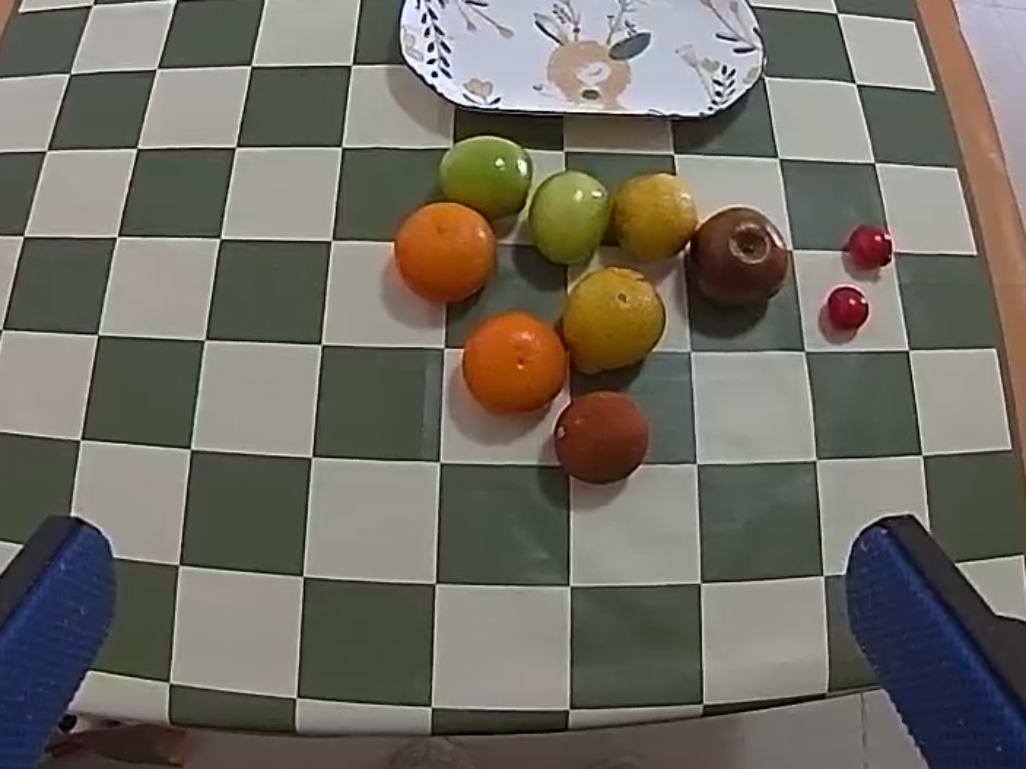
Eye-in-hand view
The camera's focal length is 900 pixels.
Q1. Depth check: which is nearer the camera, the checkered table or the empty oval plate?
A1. the checkered table

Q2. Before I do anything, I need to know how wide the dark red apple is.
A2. ~6.8 cm

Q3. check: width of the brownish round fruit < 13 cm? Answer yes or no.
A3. yes

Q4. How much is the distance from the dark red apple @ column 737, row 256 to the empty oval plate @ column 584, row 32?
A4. ~24.0 cm

